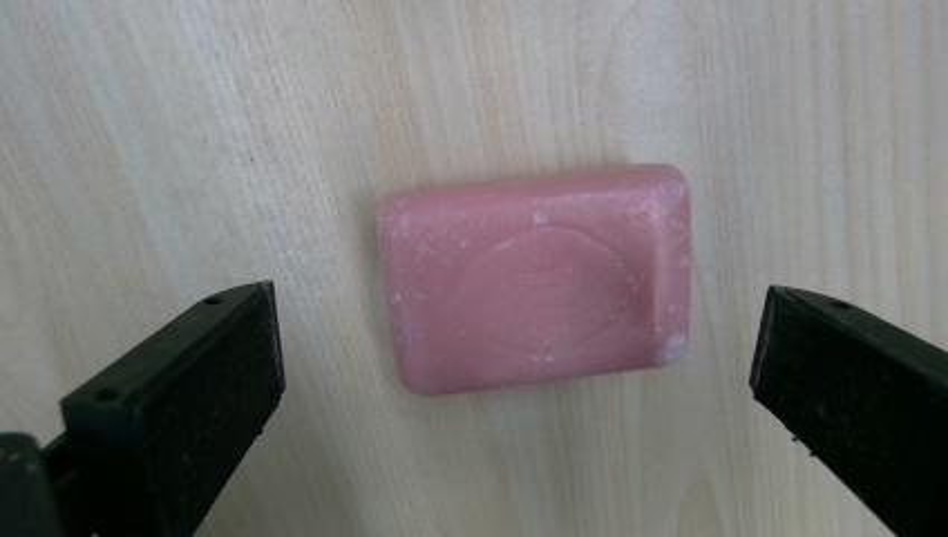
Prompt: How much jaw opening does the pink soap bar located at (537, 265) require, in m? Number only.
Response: 0.050

